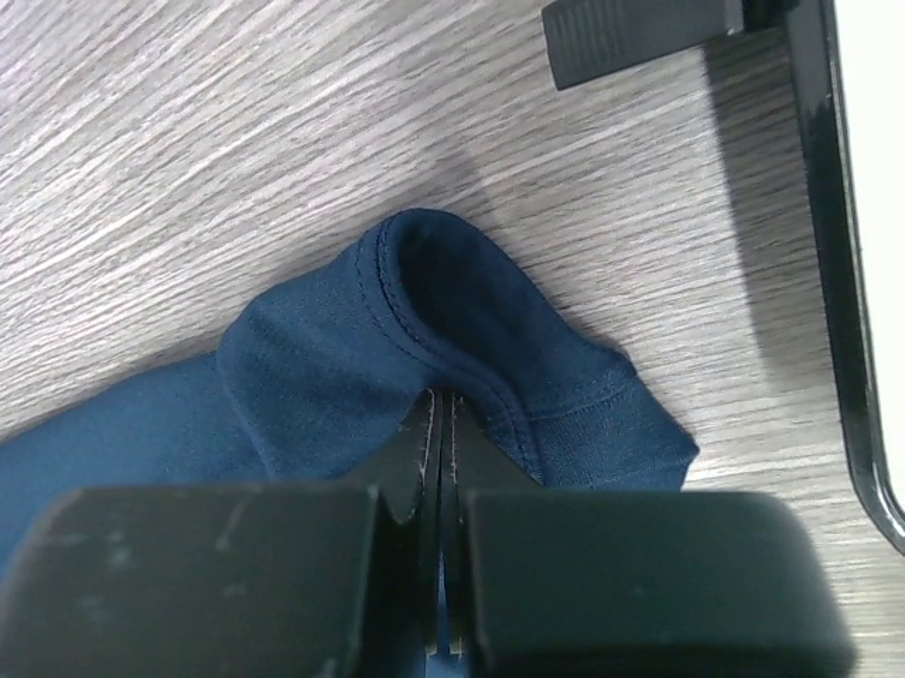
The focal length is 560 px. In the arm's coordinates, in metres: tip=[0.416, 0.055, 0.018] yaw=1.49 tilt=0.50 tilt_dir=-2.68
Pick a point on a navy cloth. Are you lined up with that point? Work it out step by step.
Navy cloth: at (422, 307)
Where the gripper would land: (449, 396)
Offset right in the image ≈ -0.005 m
Offset up in the image ≈ 0.028 m
Image right, in the arm's axes = (cos(yaw), sin(yaw)) = (cos(1.49), sin(1.49)) = (0.081, 0.997)
Image up, in the arm's axes = (-sin(yaw), cos(yaw)) = (-0.997, 0.081)
Move = offset right × image right + offset up × image up = -0.005 × (0.081, 0.997) + 0.028 × (-0.997, 0.081) = (-0.028, -0.003) m
New position = tip + move = (0.416, 0.055) + (-0.028, -0.003) = (0.388, 0.052) m
Distance to move = √((-0.028)² + (-0.003)²) = 0.028 m
Lined up (within 0.02 m)? 0.028 ≥ 0.02, so no
